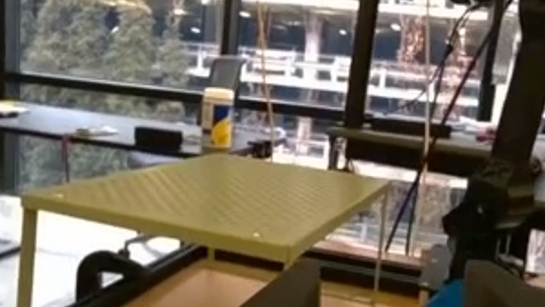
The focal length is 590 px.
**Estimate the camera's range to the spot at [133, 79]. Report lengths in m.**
3.33 meters

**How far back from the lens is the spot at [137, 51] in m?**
3.32 meters

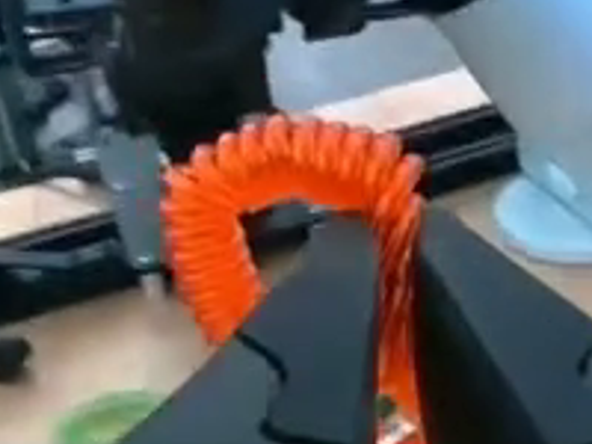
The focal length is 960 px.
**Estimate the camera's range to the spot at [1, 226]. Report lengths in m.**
0.68 meters

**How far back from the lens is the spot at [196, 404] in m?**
0.07 meters

